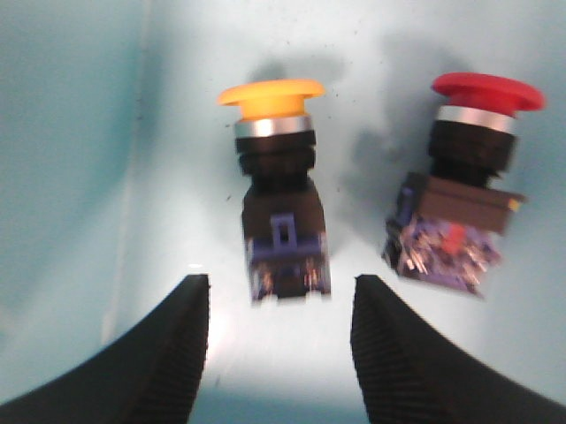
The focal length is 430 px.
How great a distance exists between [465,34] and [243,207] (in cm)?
11.8

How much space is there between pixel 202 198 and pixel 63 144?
6.4cm

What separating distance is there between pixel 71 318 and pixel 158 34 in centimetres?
12.9

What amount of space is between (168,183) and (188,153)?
0.016 metres

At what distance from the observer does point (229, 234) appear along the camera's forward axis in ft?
0.618

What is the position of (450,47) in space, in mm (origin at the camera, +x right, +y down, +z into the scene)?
(71, -64, 182)

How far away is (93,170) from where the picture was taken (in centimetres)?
18.9

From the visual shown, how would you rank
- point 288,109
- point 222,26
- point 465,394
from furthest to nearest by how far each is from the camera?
point 222,26
point 288,109
point 465,394

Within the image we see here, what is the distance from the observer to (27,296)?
19.4 cm

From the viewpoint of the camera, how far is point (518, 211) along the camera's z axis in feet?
0.616

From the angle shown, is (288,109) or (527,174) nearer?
(288,109)

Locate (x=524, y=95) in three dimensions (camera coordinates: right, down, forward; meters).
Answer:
(0.081, -0.035, 0.145)

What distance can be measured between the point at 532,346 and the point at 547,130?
94mm

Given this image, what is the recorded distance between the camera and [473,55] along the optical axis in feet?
0.599

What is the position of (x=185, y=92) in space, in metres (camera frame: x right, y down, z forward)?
(-0.040, -0.046, 0.184)

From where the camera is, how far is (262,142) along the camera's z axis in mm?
148

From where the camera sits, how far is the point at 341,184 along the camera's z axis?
18.7 cm

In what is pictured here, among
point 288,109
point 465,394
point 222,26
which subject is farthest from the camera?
point 222,26

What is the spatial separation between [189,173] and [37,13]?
0.092m

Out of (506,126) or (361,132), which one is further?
(361,132)

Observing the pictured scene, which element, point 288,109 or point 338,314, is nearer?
point 288,109

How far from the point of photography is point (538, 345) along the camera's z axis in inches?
7.60

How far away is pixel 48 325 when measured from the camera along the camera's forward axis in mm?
195
